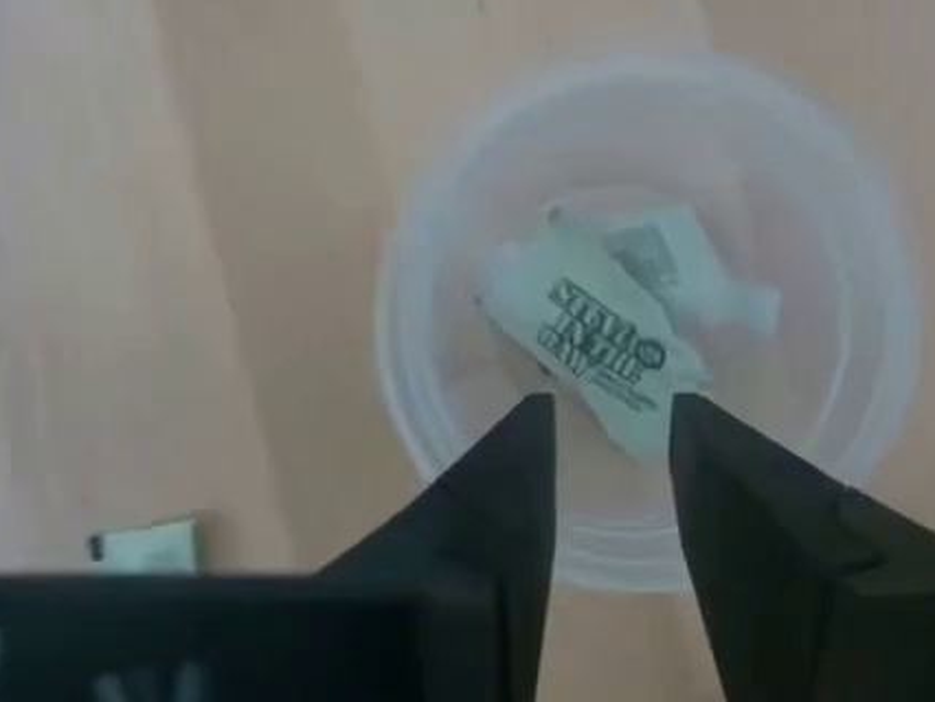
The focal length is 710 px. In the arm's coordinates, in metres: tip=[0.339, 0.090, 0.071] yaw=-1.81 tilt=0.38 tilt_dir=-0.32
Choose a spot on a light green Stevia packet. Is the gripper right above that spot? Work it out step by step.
Light green Stevia packet: pixel (565, 299)
Where the gripper would land: (569, 384)
Error right in the image ≈ -0.001 m
Error up in the image ≈ 0.021 m
Image right, in the arm's axes = (cos(yaw), sin(yaw)) = (cos(-1.81), sin(-1.81)) = (-0.237, -0.972)
Image up, in the arm's axes = (-sin(yaw), cos(yaw)) = (0.972, -0.237)
Move = error right × image right + error up × image up = -0.001 × (-0.237, -0.972) + 0.021 × (0.972, -0.237) = (0.021, -0.004) m
Target = tip + move = (0.339, 0.090) + (0.021, -0.004) = (0.360, 0.086) m
Distance to move = √(0.021² + (-0.004)²) = 0.021 m
Lined up (within 0.02 m)? 0.021 ≥ 0.02, so no
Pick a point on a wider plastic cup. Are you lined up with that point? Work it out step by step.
Wider plastic cup: pixel (628, 154)
Where the gripper would land: (569, 384)
Error right in the image ≈ 0.017 m
Error up in the image ≈ 0.060 m
Image right, in the arm's axes = (cos(yaw), sin(yaw)) = (cos(-1.81), sin(-1.81)) = (-0.237, -0.972)
Image up, in the arm's axes = (-sin(yaw), cos(yaw)) = (0.972, -0.237)
Move = error right × image right + error up × image up = 0.017 × (-0.237, -0.972) + 0.060 × (0.972, -0.237) = (0.054, -0.031) m
Target = tip + move = (0.339, 0.090) + (0.054, -0.031) = (0.393, 0.059) m
Distance to move = √(0.054² + (-0.031)²) = 0.062 m
Lined up (within 0.02 m)? 0.062 ≥ 0.02, so no
